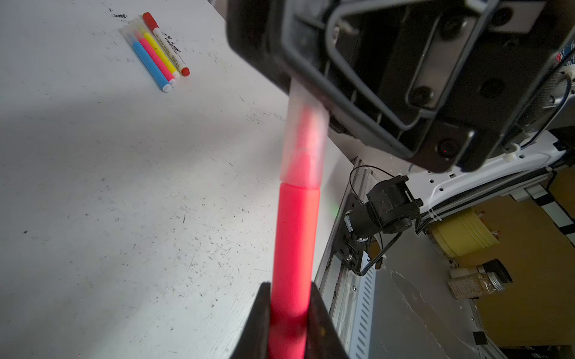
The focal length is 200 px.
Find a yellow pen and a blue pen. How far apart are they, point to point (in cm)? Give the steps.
Yellow pen: at (146, 34), depth ≈ 37.3 cm
Blue pen: at (126, 30), depth ≈ 36.0 cm
Difference in the image plane ≈ 2.6 cm
Depth difference = 37.3 - 36.0 = 1.3 cm
Distance = sqrt(difference in the image plane^2 + depth difference^2) = sqrt(2.6^2 + 1.3^2) = 2.9 cm
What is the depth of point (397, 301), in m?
0.430
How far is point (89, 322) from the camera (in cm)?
17.3
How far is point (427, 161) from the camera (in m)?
0.088
